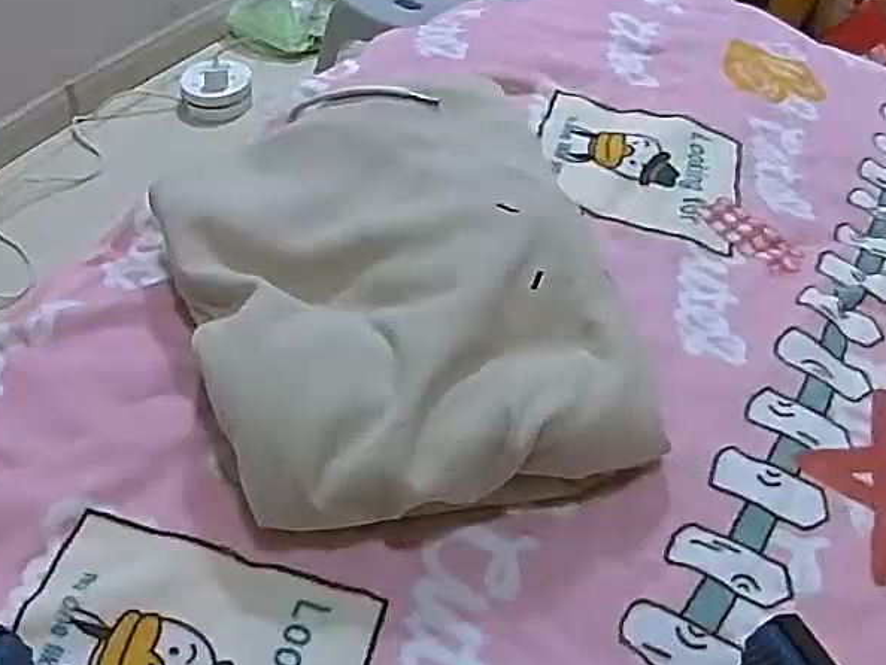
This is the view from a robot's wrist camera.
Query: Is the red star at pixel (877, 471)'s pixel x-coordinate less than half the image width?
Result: no
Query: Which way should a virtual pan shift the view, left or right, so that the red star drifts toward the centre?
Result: right
